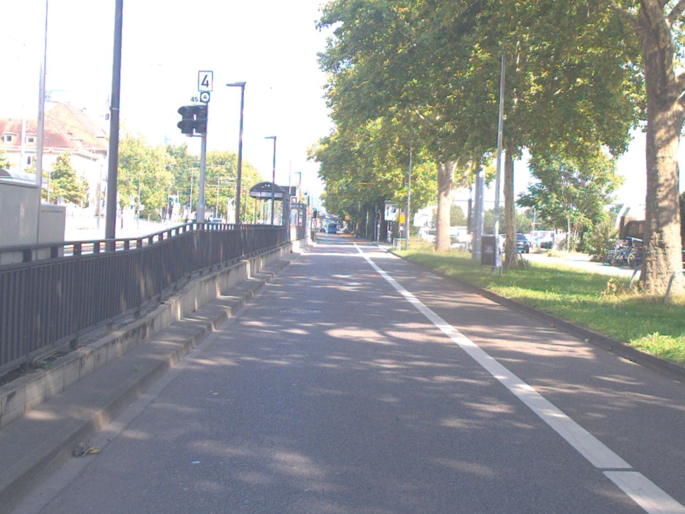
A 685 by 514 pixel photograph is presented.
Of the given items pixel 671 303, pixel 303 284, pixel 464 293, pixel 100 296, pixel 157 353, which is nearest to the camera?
pixel 100 296

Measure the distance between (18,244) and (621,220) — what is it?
46851 mm

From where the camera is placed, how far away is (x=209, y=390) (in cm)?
875

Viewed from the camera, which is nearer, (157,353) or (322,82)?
(157,353)

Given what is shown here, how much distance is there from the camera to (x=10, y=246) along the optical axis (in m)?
6.70

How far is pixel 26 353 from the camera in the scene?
7180mm

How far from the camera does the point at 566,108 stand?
101ft

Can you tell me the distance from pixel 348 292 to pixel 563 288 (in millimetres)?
5039

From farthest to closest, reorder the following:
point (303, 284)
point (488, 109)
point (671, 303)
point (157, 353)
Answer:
point (488, 109), point (303, 284), point (671, 303), point (157, 353)

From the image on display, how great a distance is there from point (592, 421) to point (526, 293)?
1185 cm

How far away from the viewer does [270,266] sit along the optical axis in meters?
32.0

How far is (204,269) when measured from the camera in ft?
56.5

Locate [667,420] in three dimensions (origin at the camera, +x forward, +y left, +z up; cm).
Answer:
(760, -265, -127)

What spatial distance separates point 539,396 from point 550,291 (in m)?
13.0

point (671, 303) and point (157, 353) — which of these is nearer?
point (157, 353)

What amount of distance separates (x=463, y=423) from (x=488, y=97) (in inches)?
1018

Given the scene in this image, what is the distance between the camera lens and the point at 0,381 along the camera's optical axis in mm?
6721

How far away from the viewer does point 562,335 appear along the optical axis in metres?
13.8

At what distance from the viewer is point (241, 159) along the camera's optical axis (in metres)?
25.5

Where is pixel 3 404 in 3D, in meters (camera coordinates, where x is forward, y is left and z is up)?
(6.30, 2.27, -0.94)

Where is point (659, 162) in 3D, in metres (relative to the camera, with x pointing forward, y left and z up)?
(19.57, -6.72, 1.89)

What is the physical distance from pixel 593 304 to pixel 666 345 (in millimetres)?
6702

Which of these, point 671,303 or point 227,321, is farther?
point 671,303
